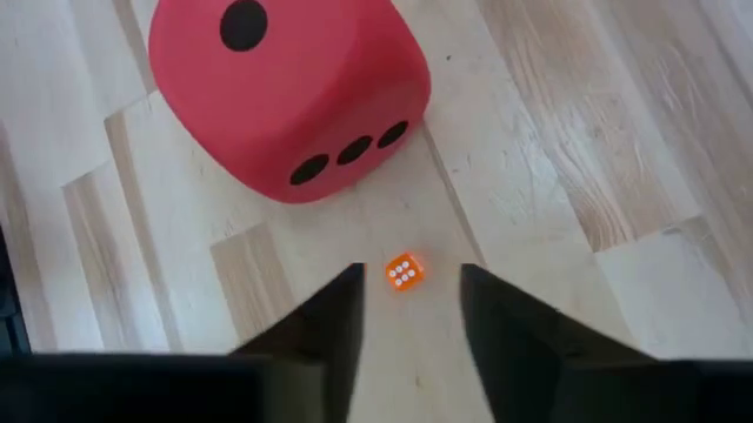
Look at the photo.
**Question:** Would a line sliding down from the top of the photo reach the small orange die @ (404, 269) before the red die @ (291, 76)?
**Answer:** no

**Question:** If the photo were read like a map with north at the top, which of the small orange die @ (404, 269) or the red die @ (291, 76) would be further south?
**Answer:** the small orange die

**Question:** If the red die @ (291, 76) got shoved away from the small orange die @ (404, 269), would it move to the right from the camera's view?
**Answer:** no

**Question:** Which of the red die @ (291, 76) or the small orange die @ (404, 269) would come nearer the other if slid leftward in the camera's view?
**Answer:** the small orange die

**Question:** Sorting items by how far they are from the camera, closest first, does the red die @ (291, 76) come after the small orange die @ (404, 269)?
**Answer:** no

